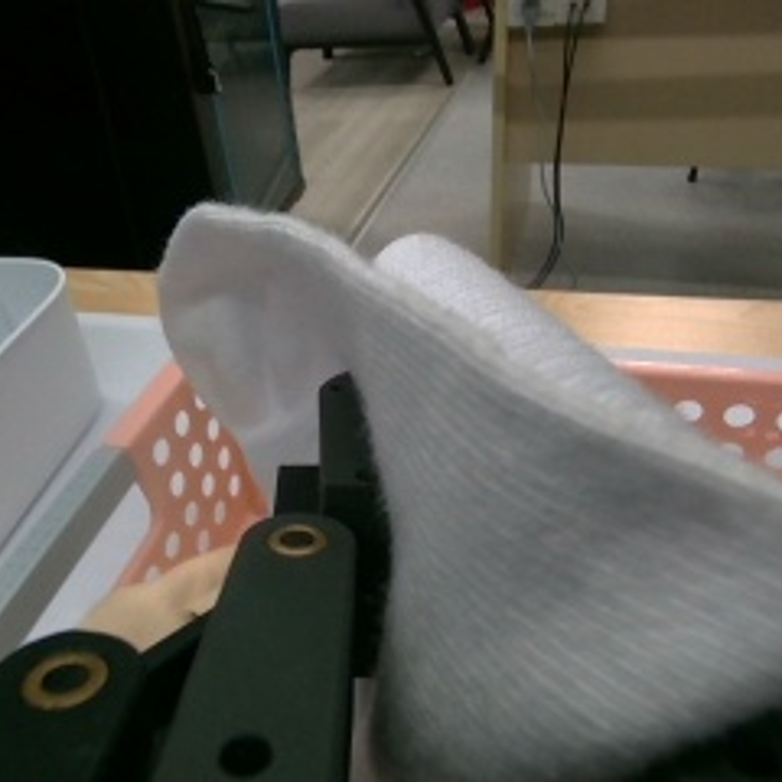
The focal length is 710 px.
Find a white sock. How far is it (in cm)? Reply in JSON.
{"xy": [532, 490], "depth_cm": 6.5}
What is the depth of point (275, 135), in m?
1.909
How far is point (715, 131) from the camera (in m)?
1.286
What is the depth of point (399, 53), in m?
3.512
